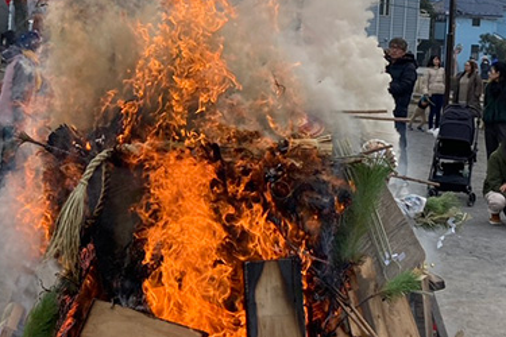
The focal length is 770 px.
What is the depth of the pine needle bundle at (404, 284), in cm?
382.2
